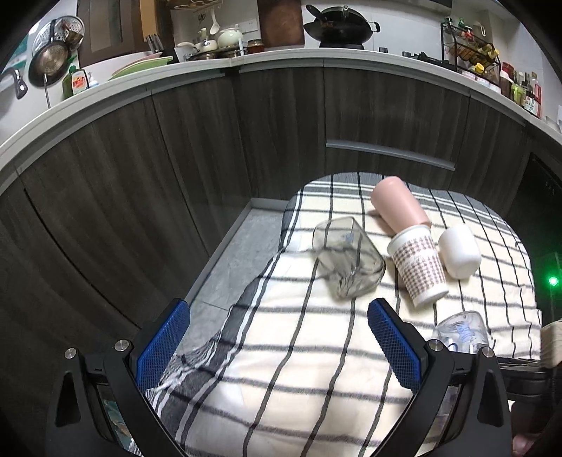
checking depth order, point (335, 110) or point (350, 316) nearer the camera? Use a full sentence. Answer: Comparing point (335, 110) and point (350, 316), the smaller distance from the camera belongs to point (350, 316).
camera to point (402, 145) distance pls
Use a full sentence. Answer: The z-distance from the camera to point (402, 145) is 28.0 inches.
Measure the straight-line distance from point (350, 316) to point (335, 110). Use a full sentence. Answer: distance from point (350, 316) to point (335, 110) is roughly 30.3 inches
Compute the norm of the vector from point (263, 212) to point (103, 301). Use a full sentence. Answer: Measured point to point, point (263, 212) and point (103, 301) are 36.8 inches apart.
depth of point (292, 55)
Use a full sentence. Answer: Point (292, 55) lies at roughly 22.8 inches from the camera.
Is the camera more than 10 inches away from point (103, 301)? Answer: Yes
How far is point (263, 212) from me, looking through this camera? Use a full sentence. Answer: Point (263, 212) is at a depth of 47.1 inches.
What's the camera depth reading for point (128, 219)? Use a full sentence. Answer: By my estimate, point (128, 219) is 17.7 inches from the camera.
